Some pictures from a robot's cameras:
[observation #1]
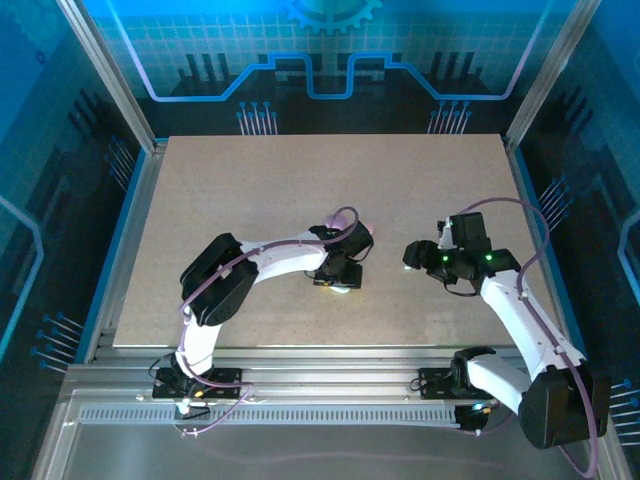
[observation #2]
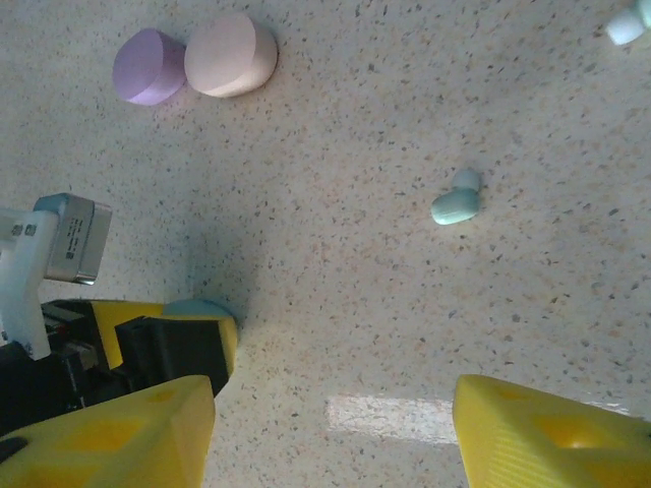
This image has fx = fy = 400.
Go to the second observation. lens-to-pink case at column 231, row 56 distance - 226mm
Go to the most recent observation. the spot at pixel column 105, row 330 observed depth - 207mm
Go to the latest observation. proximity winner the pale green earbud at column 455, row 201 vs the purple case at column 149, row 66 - the pale green earbud
